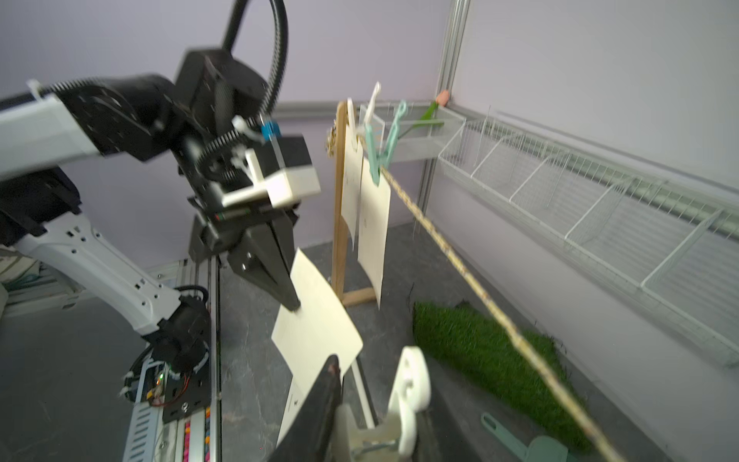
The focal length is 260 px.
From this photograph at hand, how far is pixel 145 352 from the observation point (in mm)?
505

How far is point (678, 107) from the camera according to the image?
0.399 metres

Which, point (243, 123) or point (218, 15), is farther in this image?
point (218, 15)

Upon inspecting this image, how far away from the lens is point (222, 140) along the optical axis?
21.2 centimetres

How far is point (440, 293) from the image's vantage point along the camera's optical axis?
714 millimetres

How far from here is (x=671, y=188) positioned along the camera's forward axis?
1.336 feet

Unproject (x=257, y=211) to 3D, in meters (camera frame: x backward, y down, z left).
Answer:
(-0.242, -0.011, 0.107)

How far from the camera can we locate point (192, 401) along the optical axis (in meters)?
0.463

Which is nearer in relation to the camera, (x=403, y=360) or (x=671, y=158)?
(x=403, y=360)

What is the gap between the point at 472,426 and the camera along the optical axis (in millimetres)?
474

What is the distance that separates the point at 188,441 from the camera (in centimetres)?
42.9

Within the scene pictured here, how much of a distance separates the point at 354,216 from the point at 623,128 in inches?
19.86

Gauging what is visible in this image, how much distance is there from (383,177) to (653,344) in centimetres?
60.1

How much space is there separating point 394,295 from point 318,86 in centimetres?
54.7

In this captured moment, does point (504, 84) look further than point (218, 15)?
Yes

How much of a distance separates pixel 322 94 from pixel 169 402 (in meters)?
0.688

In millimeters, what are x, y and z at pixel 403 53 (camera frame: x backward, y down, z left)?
(-722, -445, -90)

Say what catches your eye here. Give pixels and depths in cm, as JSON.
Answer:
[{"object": "loose white clothespin", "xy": [408, 383], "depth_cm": 7.7}]
